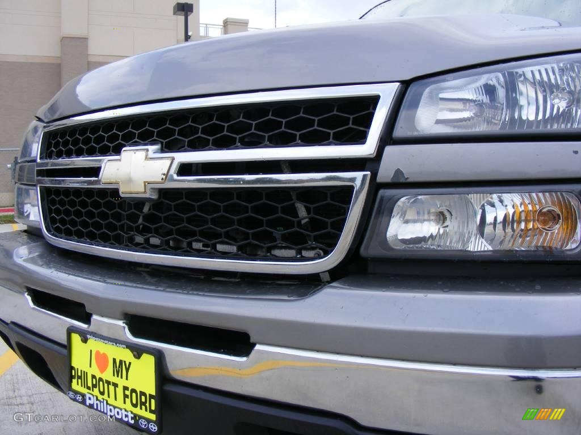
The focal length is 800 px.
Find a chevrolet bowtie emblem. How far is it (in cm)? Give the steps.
Pixel: (135, 170)
Opposite edges: (101, 175), (171, 166)
Size in the image = √((171 - 101)² + (175 - 166)²) = 71 px
Physical size ≈ 20.1 cm
Distance from the camera = focal length · physical size / size in the image = 800 · 20.1 / 71 = 226.5 cm
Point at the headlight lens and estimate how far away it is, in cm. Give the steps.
Pixel: (26, 205)
Opposite edges: (22, 184), (30, 225)
Size in the image = √((30 - 22)² + (225 - 184)²) = 42 px
Physical size ≈ 15.1 cm
Distance from the camera = focal length · physical size / size in the image = 800 · 15.1 / 42 = 287.6 cm
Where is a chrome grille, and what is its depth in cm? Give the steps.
Pixel: (219, 179)
Opposite edges: (42, 196), (373, 156)
Size in the image = √((373 - 42)² + (196 - 156)²) = 333 px
Physical size ≈ 91.7 cm
Distance from the camera = focal length · physical size / size in the image = 800 · 91.7 / 333 = 220.3 cm
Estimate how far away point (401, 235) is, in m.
1.99
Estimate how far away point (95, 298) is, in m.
2.25
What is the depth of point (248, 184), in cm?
210.8
